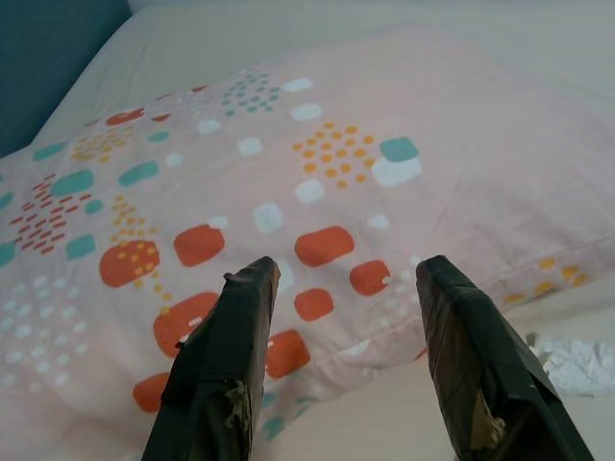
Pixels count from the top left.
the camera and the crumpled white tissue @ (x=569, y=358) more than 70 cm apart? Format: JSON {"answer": false}
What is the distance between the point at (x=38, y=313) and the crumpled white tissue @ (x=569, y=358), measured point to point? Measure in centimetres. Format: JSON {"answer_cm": 37}
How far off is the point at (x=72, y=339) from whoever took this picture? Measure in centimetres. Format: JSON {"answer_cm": 21}
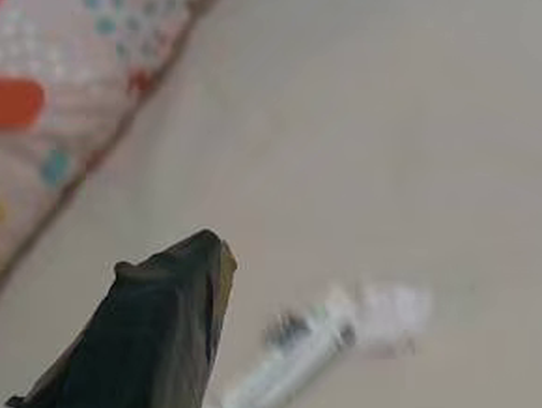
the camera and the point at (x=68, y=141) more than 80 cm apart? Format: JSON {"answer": false}
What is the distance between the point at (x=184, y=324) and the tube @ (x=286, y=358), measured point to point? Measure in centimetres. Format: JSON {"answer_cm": 39}
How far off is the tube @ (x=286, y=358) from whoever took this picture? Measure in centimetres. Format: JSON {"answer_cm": 47}
